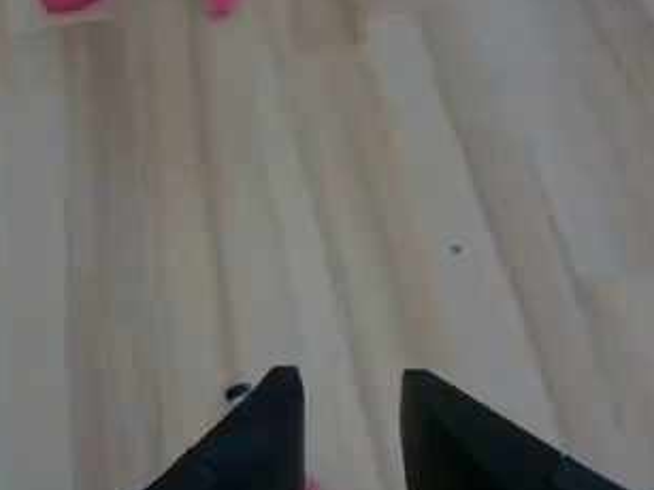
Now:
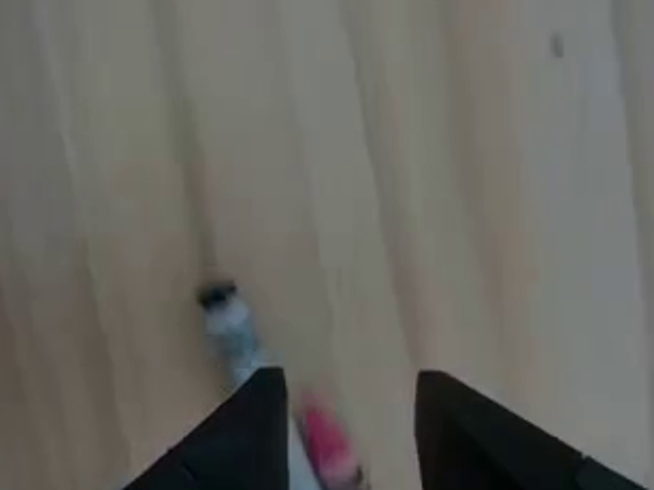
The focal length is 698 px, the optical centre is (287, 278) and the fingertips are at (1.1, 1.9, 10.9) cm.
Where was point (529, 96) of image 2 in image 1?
[440, 276]
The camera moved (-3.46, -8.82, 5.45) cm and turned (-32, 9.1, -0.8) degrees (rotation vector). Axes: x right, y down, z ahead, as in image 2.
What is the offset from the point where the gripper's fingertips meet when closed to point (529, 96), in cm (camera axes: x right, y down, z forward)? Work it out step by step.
Match in image 1: (440, 276)
Lens distortion: small
With the camera's turn undone = (440, 276) rotated by (32, -9.1, 0.8) degrees = (344, -154)
Shift in y = -154 - 96 = -250 px
Pixels from centre = -154 - 278 = -432 px
Depth = (focal length * move down - pixels from centre * move ahead) / shift = (698 * (-8.82) - (-432) * 5.45) / (-250) = (-6156.36 - (-2354.4)) / (-250) = -3801.96 / (-250) = 15.2 cm
Right of the camera = (x - centre x) * depth / focal length = (529 - 287) * 15.2 / 698 = 5.3 cm
Down from the camera = (y - centre y) * depth / focal length = (96 - 278) * 15.2 / 698 = -4.0 cm
From the fingertips = (right, down, depth) - fingertips = (5.3, -4.0, 15.2) - (1.1, 1.9, 10.9) = (4.2, -5.9, 4.3) cm
Is that point where the fingertips would close? no
